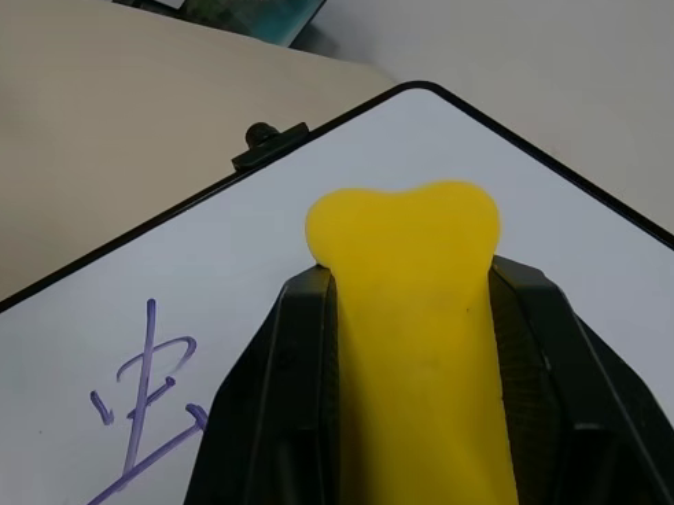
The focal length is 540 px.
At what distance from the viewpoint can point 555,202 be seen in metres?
0.181

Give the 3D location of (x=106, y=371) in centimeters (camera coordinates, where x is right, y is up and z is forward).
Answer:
(-7.0, -3.6, 16.8)

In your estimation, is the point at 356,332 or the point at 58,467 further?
the point at 58,467

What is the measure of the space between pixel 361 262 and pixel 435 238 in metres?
0.014

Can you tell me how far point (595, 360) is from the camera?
0.070 m

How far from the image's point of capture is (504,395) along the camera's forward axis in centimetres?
8.7

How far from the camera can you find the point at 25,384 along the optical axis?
0.555ft

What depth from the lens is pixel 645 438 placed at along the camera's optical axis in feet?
0.201

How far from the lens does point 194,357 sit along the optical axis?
166 mm

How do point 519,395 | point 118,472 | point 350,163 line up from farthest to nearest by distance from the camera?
1. point 350,163
2. point 118,472
3. point 519,395

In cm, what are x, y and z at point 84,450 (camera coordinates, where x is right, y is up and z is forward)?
(-7.0, -5.5, 15.3)

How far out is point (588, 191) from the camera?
183 mm

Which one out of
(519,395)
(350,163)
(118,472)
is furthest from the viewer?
(350,163)

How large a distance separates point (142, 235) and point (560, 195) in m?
0.149

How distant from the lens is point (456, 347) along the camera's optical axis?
0.300ft

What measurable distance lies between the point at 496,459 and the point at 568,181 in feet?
0.426

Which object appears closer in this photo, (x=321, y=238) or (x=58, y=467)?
(x=321, y=238)

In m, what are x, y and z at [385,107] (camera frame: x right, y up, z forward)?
(0.020, 0.060, 0.223)

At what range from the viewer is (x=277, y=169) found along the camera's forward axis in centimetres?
20.9

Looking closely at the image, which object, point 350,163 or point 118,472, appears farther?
point 350,163

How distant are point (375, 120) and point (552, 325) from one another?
157 mm

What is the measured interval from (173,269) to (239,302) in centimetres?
2.9

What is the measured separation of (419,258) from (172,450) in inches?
3.81
